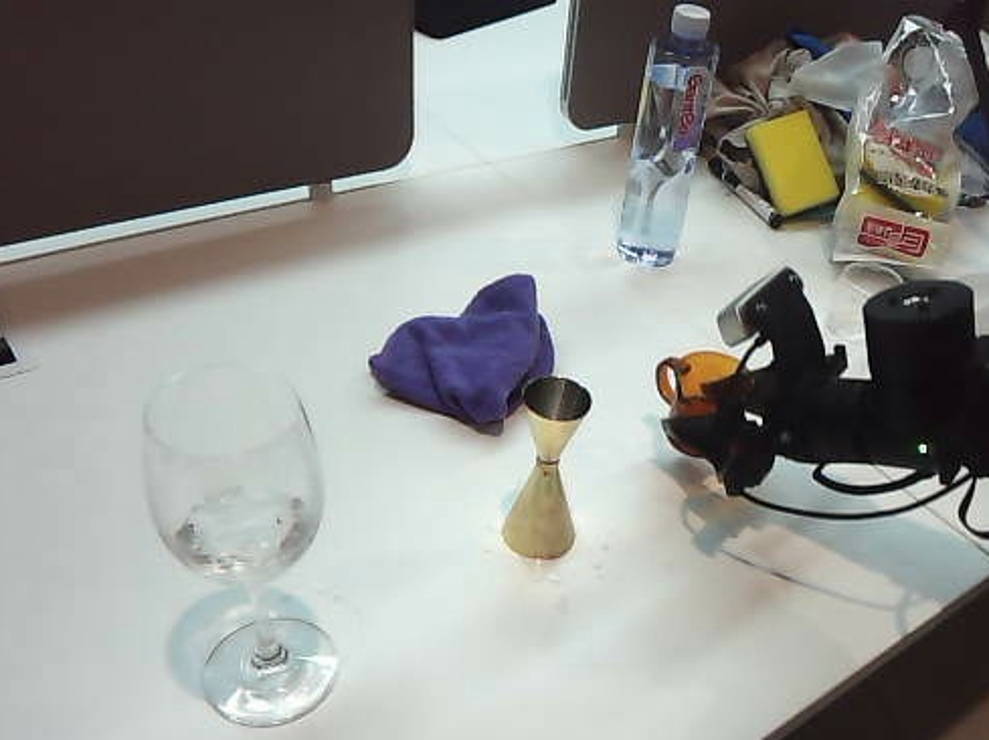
Is the width of the yellow sponge at pixel (783, 142) above 10 centimeters? Answer yes or no.
Answer: No
Is the width of the cloth at pixel (464, 364) above 20 centimeters? Answer yes or no.
Answer: No
What depth does the camera see the cloth at pixel (464, 364) at? Use centimetres. Use a full sentence.
Answer: From where the picture was taken, the cloth at pixel (464, 364) is about 72.7 centimeters away.
What depth would a depth sensor at the camera report for the yellow sponge at pixel (783, 142)? Use centimetres. Use a full sentence.
Answer: The camera sees the yellow sponge at pixel (783, 142) at a depth of 101.9 centimeters.
